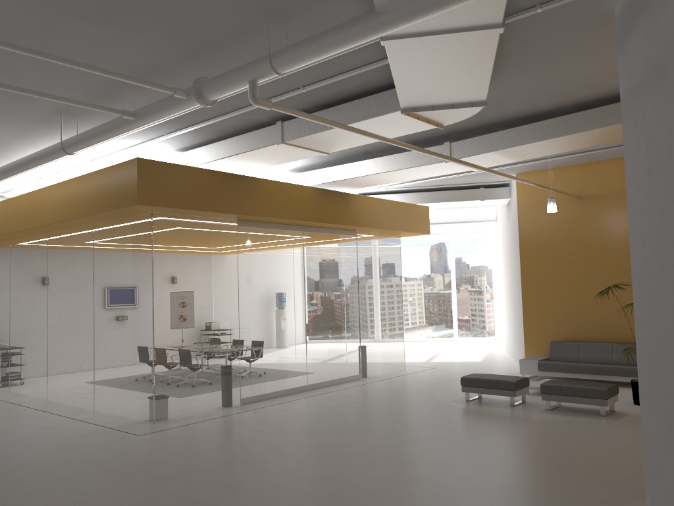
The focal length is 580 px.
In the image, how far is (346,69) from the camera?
6.75 meters

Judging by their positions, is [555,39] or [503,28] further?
[555,39]

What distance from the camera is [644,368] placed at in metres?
5.07

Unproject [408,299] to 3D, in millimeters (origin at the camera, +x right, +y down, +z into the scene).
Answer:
(2652, 1723, 21676)

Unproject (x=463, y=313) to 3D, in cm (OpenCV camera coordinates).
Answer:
(460, 222, 2129)

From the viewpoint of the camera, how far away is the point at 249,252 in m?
10.7

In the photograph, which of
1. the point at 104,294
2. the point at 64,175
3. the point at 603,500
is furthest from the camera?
the point at 64,175

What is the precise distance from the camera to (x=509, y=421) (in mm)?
8429

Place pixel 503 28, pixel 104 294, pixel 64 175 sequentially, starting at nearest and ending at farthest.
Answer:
pixel 503 28 < pixel 104 294 < pixel 64 175

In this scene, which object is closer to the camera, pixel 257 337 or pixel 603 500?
pixel 603 500

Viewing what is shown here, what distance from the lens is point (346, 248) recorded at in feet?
42.0

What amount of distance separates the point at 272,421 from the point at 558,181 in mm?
8089

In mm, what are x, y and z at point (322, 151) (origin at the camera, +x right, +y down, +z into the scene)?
(-229, -1565, 9043)

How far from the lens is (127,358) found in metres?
9.51

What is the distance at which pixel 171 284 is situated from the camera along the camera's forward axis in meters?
9.37

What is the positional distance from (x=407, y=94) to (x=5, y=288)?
10655 millimetres

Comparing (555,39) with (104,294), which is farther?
(104,294)

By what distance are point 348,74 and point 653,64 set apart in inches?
130

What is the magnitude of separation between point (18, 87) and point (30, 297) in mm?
7388

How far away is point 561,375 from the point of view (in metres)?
11.5

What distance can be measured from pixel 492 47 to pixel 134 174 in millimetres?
5490

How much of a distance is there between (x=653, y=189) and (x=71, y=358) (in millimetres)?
9939

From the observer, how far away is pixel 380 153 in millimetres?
10985
